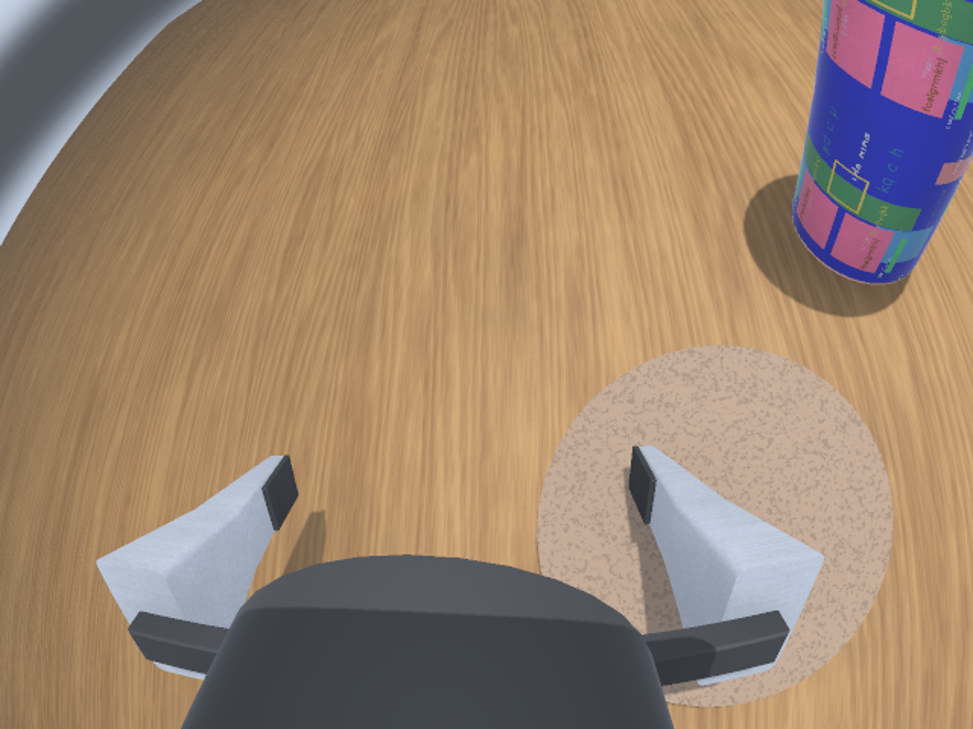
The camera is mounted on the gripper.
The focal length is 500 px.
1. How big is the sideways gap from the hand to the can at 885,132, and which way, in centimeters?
Right: 10.6 centimeters.
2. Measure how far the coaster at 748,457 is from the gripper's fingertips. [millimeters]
80 millimeters.
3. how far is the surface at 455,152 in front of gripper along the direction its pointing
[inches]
5.4 inches.
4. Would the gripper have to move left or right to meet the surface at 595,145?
Right.
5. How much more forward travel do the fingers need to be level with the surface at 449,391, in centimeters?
4.6 centimeters.
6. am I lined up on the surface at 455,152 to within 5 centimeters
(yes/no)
No.
